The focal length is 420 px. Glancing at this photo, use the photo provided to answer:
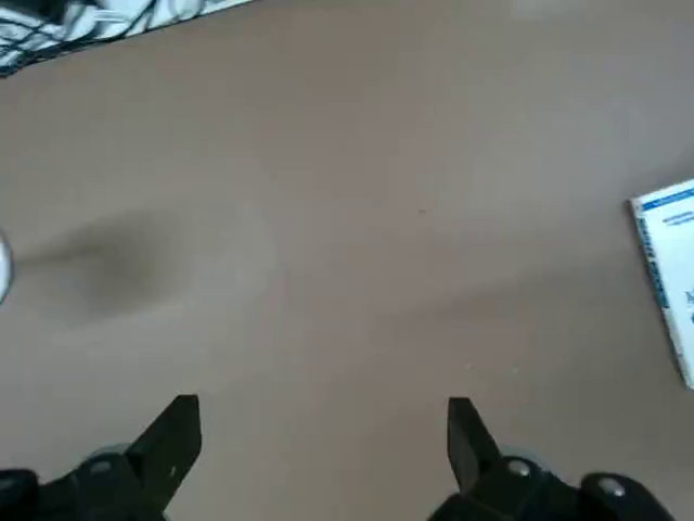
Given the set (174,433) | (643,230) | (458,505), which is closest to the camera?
(458,505)

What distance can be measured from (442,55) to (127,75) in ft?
1.259

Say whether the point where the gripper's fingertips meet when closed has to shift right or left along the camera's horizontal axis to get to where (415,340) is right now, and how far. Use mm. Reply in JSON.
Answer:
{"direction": "right", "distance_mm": 89}

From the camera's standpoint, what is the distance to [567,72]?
1.642 ft

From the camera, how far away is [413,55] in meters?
0.503

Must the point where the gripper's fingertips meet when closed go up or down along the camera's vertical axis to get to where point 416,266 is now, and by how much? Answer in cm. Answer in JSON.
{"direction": "up", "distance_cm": 5.1}

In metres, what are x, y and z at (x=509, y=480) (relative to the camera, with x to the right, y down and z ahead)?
(0.035, 0.047, 0.091)

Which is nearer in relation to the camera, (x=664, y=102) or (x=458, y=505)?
(x=458, y=505)

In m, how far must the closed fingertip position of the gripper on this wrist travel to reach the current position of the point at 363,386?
0.372

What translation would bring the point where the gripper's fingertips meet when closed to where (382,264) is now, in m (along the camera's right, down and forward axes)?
(0.048, -0.053, 0.353)

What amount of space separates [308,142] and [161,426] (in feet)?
1.433

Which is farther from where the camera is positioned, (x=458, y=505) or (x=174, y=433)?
(x=174, y=433)

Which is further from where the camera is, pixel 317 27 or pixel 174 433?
pixel 317 27

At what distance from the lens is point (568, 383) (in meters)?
0.506

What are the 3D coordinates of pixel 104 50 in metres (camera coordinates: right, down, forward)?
(-0.298, -0.263, 0.508)

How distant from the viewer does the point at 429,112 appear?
0.504 meters

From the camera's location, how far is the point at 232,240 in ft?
1.679

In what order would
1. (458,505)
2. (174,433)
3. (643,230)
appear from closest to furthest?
(458,505) < (174,433) < (643,230)

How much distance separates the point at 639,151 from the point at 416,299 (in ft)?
1.051

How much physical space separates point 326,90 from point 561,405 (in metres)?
0.475

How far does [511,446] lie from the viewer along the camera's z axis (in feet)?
1.678

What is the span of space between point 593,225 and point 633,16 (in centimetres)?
25.2

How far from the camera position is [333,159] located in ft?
1.664

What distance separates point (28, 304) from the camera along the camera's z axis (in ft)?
1.698

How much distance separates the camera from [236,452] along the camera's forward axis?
51.9cm

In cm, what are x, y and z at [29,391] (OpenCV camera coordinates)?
(-39.9, 15.6, 52.1)

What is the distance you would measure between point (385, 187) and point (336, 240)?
0.087 meters
